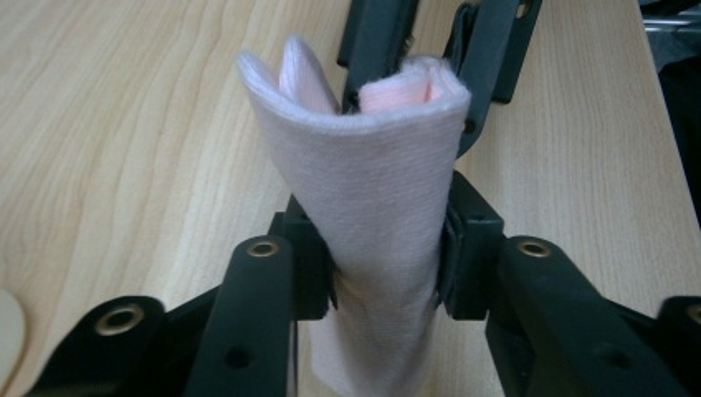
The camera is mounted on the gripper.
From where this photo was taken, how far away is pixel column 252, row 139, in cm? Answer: Roughly 17.3 centimetres.
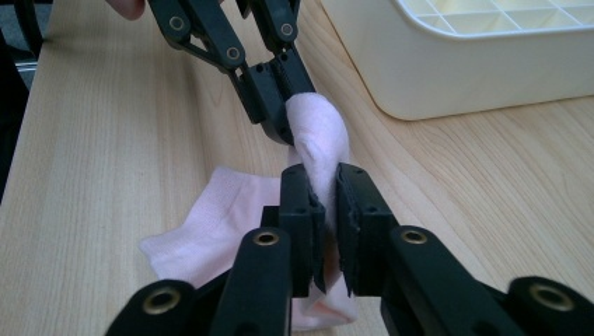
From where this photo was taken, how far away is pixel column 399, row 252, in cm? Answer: Roughly 6.3 centimetres.
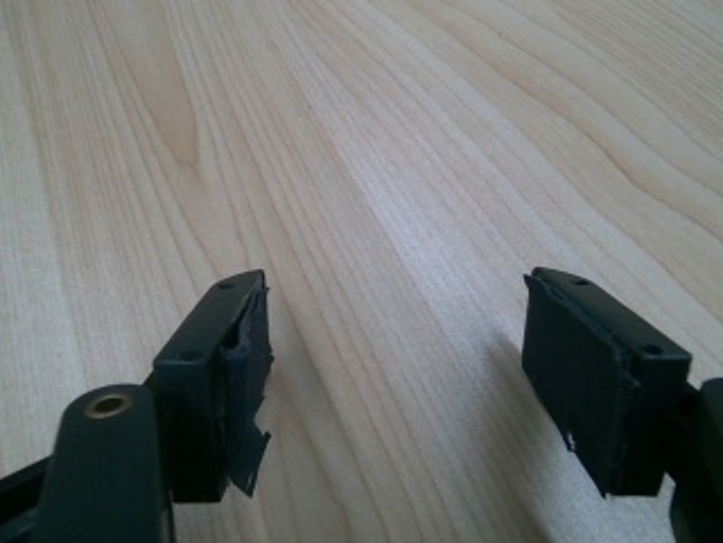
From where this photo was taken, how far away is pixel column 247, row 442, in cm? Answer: Roughly 7.5 centimetres.
